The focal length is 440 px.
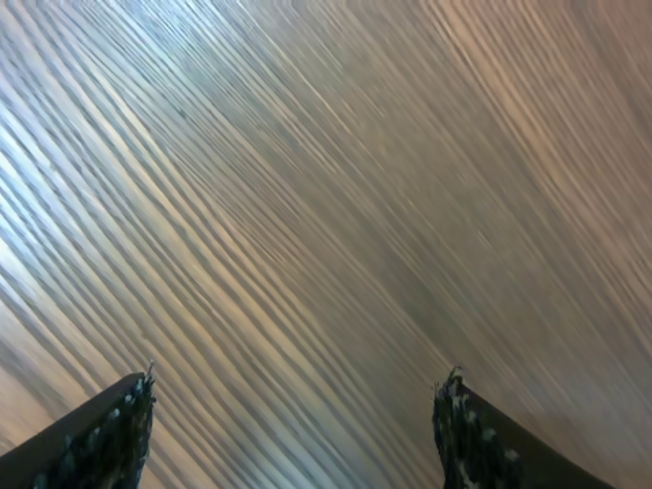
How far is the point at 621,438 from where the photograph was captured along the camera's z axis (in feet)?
0.780

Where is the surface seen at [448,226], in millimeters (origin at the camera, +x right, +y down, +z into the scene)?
(56, -8, 204)

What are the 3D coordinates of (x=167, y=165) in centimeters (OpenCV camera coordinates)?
(-6.8, -3.4, 18.5)

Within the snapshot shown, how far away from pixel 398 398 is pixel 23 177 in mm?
199

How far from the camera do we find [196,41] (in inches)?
6.96

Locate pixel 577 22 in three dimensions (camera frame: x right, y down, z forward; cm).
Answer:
(10.8, -9.5, 19.4)

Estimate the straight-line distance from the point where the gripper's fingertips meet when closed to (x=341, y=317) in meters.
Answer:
0.113

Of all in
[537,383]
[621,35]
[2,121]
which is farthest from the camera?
[537,383]

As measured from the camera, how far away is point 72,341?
0.195 m

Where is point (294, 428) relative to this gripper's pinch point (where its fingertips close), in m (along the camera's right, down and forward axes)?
(-0.009, 0.057, 0.121)

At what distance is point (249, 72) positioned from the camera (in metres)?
0.182

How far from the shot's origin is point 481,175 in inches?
7.94

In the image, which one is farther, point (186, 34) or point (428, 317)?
point (428, 317)

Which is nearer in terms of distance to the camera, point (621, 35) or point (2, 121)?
point (2, 121)

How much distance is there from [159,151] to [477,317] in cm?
16.4

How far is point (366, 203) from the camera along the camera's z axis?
19.8cm

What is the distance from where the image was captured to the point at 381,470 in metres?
0.226

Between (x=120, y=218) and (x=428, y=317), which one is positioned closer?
(x=120, y=218)

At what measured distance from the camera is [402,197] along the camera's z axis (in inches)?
7.85

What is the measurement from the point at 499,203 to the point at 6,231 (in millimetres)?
219

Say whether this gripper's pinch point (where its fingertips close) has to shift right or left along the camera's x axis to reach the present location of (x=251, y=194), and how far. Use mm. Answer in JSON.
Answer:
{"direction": "left", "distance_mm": 26}

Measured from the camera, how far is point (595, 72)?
199 millimetres

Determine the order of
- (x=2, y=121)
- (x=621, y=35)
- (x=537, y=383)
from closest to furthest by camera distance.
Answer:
(x=2, y=121)
(x=621, y=35)
(x=537, y=383)

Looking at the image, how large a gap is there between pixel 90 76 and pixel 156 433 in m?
0.165

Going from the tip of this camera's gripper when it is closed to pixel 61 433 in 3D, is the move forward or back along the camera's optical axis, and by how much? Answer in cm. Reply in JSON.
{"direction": "back", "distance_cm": 3.2}

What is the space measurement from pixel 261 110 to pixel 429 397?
158mm

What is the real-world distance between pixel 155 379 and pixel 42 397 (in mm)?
54
